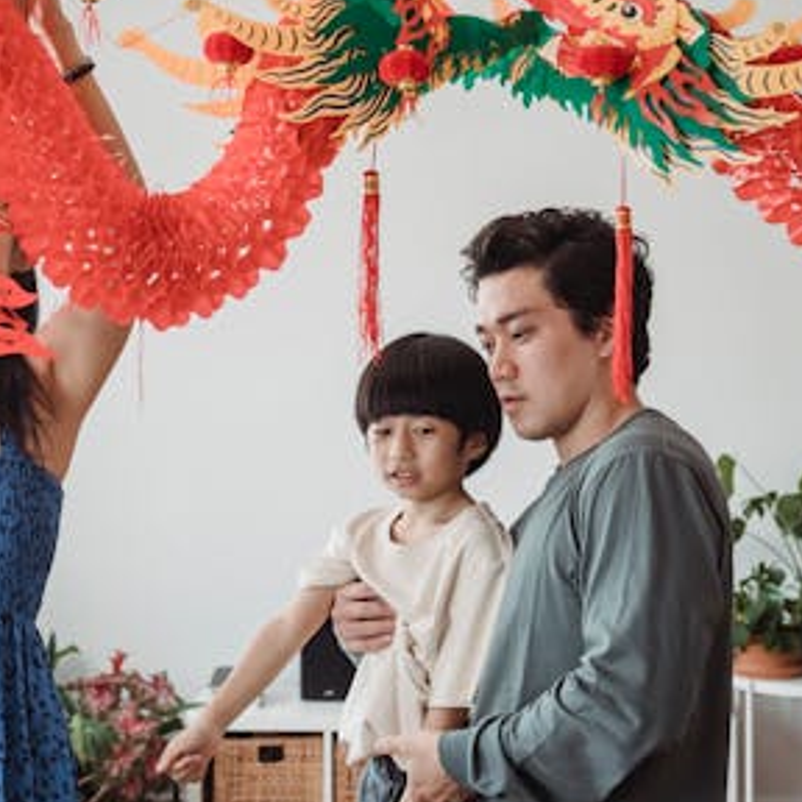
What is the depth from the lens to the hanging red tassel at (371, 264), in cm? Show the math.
Edge pixels: (372, 146), (374, 355)
Actual span parallel to the image plane ≈ 24.3 cm
Span in pixels = √((374 − 372)² + (355 − 146)²) = 209 px
Focal length ≈ 1670 px
Distance from the camera = focal length × actual span ÷ span in pixels = 1670 × 24.3 ÷ 209 = 194.2 cm
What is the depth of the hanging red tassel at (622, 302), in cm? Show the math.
Edge pixels: (624, 200), (622, 406)
Actual span parallel to the image plane ≈ 21.6 cm
Span in pixels = √((624 − 622)² + (406 − 200)²) = 206 px
Distance from the camera = focal length × actual span ÷ span in pixels = 1670 × 21.6 ÷ 206 = 175.1 cm
